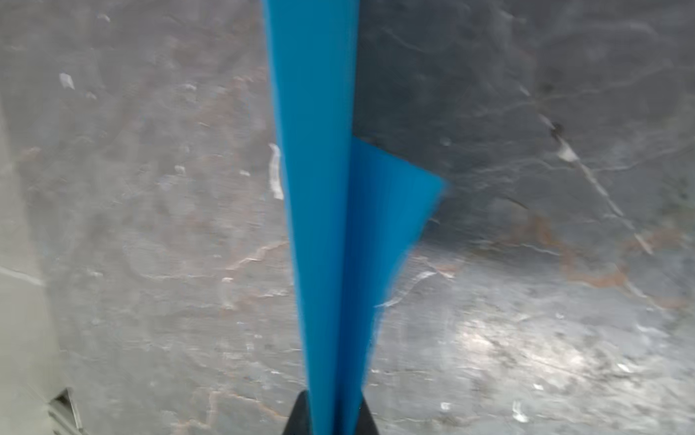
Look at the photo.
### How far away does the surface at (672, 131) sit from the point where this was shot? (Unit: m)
0.097m

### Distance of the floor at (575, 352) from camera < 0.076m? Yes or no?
no

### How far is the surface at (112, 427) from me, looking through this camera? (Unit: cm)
34.1cm

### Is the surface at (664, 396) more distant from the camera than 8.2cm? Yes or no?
yes

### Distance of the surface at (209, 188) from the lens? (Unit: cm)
18.9cm

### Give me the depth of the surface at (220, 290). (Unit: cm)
20.4cm

